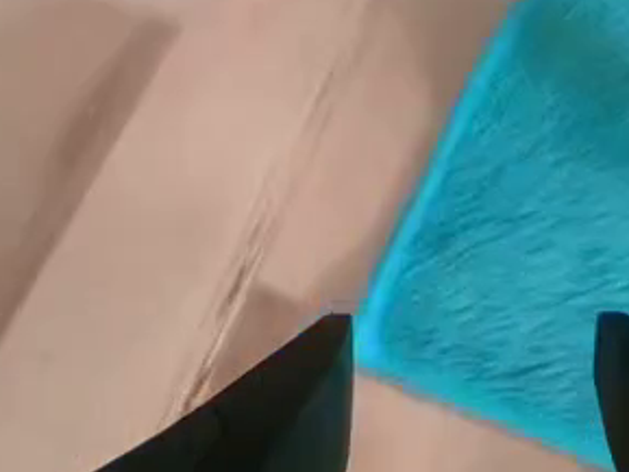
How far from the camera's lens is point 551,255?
154 mm

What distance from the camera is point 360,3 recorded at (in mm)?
175

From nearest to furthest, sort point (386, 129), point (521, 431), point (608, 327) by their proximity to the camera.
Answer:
point (608, 327) → point (521, 431) → point (386, 129)

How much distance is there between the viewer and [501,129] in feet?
0.54

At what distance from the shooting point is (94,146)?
16.4 centimetres

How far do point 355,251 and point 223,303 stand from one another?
3.0cm

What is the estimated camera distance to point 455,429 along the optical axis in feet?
0.47

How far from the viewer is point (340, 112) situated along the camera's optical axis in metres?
0.17

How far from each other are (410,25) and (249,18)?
0.04 m

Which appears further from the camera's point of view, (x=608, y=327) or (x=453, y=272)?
(x=453, y=272)

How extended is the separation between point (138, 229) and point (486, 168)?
7.9 cm

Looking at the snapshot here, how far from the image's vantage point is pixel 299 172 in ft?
0.53

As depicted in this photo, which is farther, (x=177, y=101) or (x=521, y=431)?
(x=177, y=101)

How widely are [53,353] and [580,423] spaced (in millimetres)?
109

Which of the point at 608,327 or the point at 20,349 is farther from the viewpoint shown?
the point at 20,349

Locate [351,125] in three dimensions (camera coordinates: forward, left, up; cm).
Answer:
(16.5, -0.9, 2.6)

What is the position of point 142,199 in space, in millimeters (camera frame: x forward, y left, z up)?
(160, 36, 8)

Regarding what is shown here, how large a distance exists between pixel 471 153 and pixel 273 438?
0.359 feet

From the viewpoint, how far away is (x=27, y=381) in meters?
0.15

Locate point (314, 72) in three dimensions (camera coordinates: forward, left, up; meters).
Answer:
(0.169, -0.001, 0.039)

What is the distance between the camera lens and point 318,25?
174mm

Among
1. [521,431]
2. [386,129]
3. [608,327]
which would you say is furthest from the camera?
[386,129]

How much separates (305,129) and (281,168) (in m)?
0.01
